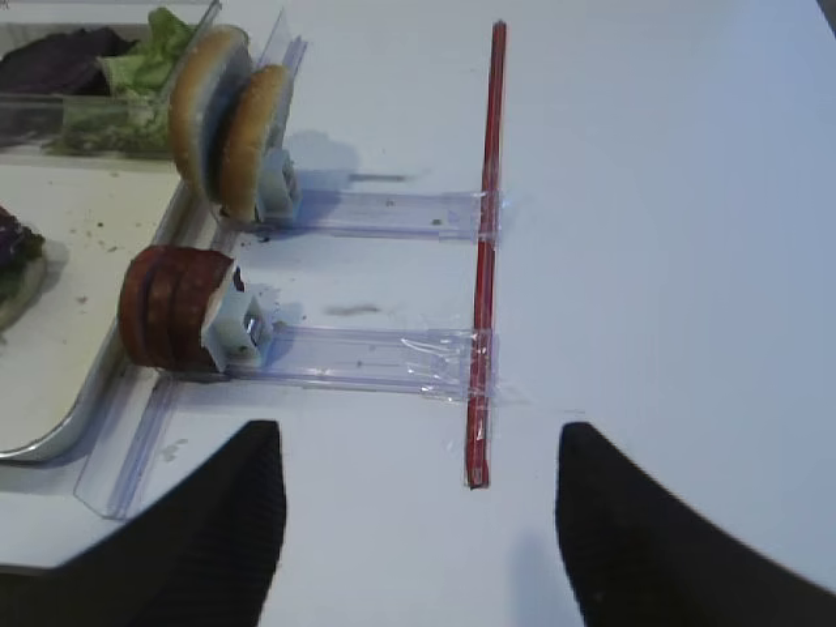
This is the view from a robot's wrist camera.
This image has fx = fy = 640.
1. am i left of the red rod
Yes
2. How much does the wrist need to advance for the fingertips to be even with the red rod? Give it in metres. Number only.
0.243
